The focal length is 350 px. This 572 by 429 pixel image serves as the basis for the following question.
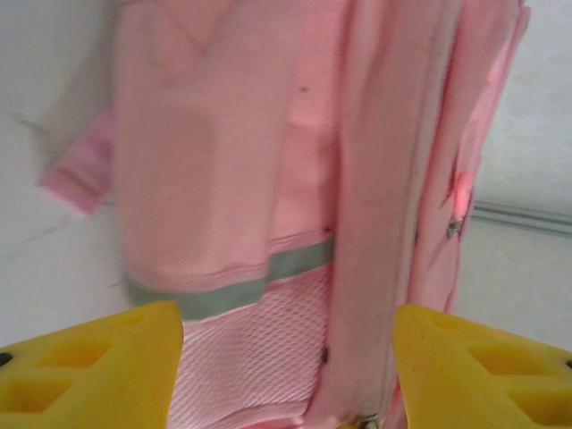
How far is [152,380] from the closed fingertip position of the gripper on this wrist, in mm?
36

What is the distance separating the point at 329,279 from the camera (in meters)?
0.152

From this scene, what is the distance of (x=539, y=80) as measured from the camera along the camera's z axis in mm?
418

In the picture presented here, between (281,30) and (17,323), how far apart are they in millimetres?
152

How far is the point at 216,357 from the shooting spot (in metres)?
0.141

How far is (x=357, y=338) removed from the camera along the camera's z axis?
5.87 inches

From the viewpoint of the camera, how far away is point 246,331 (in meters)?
0.145

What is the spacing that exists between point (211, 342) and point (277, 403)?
0.046 meters

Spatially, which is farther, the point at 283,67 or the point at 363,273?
the point at 363,273

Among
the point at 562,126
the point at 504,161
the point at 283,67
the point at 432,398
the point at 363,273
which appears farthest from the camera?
the point at 504,161

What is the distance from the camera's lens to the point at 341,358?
15.2cm

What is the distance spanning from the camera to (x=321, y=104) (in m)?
0.142

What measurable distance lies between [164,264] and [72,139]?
67 mm

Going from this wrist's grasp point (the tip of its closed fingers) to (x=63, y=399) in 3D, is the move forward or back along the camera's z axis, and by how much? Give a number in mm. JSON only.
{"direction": "back", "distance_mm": 42}

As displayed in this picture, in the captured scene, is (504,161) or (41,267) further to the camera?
(504,161)

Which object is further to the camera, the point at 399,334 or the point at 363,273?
the point at 363,273

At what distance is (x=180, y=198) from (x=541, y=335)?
75.1 centimetres

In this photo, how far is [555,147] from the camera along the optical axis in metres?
0.507

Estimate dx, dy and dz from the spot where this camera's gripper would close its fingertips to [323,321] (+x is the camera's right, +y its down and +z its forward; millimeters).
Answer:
(16, 17, 57)

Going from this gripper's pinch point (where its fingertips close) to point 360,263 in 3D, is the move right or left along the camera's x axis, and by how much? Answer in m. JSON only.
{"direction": "right", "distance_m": 0.031}

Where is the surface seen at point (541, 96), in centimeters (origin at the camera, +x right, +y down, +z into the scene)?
(32.3, -14.7, 43.6)

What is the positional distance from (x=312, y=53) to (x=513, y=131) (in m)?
0.506

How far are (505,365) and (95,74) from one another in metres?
0.167

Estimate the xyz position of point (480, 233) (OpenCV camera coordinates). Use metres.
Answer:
(0.422, 0.045, 0.750)

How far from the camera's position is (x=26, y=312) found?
140 millimetres

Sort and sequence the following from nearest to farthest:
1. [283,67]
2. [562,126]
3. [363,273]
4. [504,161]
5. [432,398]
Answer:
[432,398] → [283,67] → [363,273] → [562,126] → [504,161]

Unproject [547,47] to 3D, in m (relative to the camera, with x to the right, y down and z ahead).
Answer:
(0.286, -0.180, 0.378)
